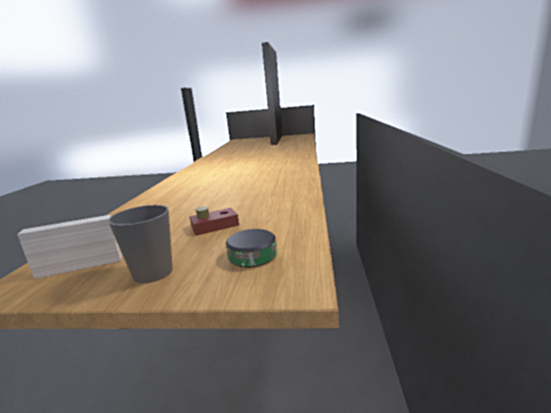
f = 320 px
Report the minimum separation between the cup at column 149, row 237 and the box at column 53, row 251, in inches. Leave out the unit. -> 2.0
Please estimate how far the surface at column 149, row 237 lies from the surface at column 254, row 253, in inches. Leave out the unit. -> 6.2
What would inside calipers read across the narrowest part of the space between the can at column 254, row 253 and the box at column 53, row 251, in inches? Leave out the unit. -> 7.8
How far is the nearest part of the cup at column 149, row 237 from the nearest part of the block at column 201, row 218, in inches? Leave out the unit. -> 4.3
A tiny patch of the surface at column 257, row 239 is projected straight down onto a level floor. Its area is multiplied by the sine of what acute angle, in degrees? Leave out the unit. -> 90
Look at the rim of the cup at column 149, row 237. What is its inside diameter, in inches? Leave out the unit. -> 3.2
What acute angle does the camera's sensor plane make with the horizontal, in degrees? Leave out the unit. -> 71
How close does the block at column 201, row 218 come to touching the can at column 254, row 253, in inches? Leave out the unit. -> 4.2
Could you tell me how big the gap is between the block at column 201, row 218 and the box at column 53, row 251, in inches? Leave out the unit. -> 5.5
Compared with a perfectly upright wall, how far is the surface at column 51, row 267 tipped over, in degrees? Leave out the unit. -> 0
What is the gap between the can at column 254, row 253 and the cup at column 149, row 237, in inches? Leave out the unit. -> 3.4
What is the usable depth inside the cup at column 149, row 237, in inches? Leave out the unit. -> 3.8
